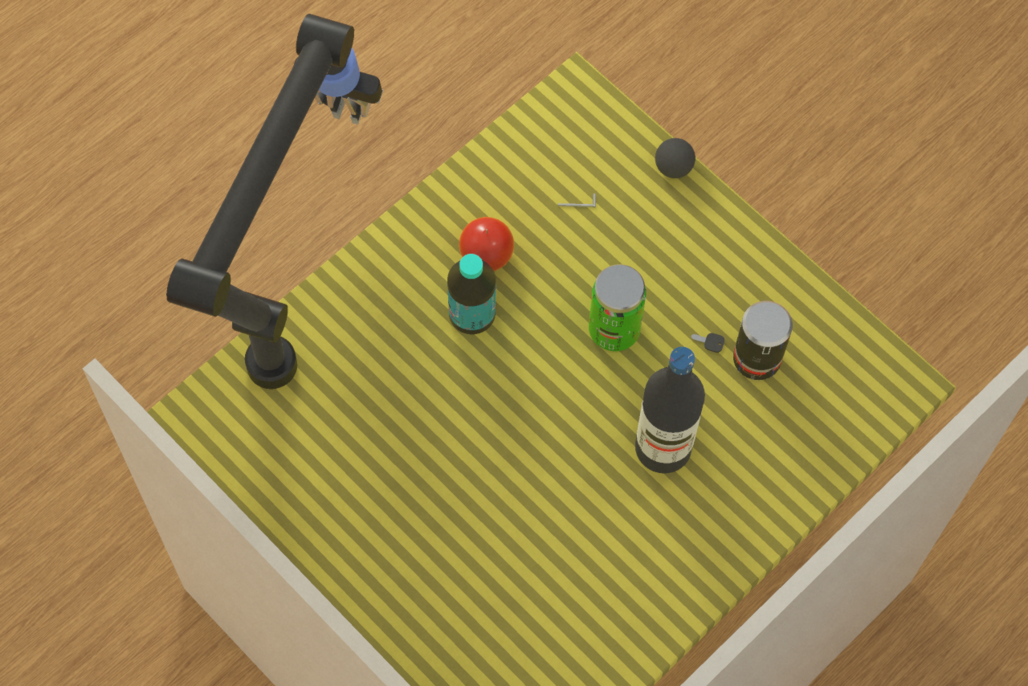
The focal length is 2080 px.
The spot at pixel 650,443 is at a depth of 2.68 m.
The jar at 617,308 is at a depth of 2.71 m.
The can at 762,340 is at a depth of 2.71 m.
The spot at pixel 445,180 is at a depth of 2.93 m.
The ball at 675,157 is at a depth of 2.89 m.
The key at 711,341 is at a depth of 2.83 m.
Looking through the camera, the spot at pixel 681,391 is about 2.55 m away.
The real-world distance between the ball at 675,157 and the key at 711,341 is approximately 0.27 m.
